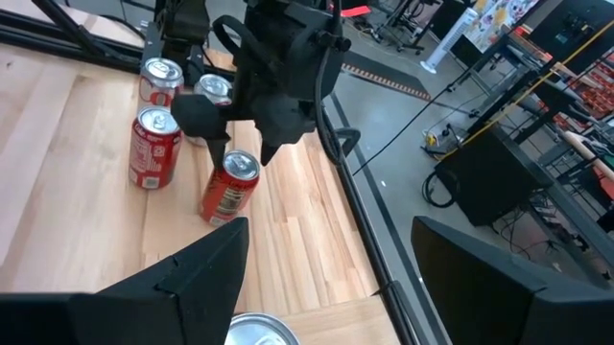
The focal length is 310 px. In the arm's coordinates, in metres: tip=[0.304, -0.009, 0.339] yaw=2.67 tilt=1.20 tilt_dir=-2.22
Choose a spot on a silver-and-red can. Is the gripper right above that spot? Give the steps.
Silver-and-red can: pixel (156, 133)
Spot straight below the gripper: below the image
Error right in the image ~ -0.123 m
Error up in the image ~ 0.261 m
Image right, in the arm's axes = (cos(yaw), sin(yaw)) = (cos(2.67), sin(2.67)) = (-0.891, 0.454)
Image up, in the arm's axes = (-sin(yaw), cos(yaw)) = (-0.454, -0.891)
Move = error right * image right + error up * image up = -0.123 * (-0.891, 0.454) + 0.261 * (-0.454, -0.891) = (-0.009, -0.288) m
New position = tip + move = (0.304, -0.009) + (-0.009, -0.288) = (0.295, -0.297) m
Distance to move = sqrt((-0.009)**2 + (-0.288)**2) = 0.288 m
Lined up (within 0.02 m)? 0.288 >= 0.02, so no
